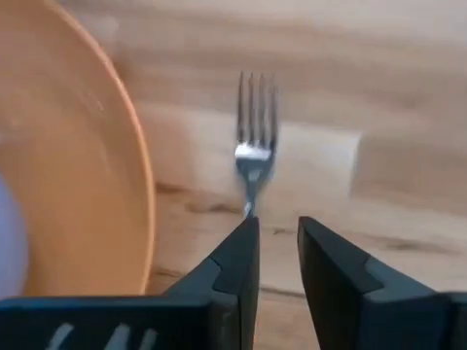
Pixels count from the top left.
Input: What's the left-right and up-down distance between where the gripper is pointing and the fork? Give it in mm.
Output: 10 to the left; 17 up
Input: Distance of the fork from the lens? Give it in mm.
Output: 172
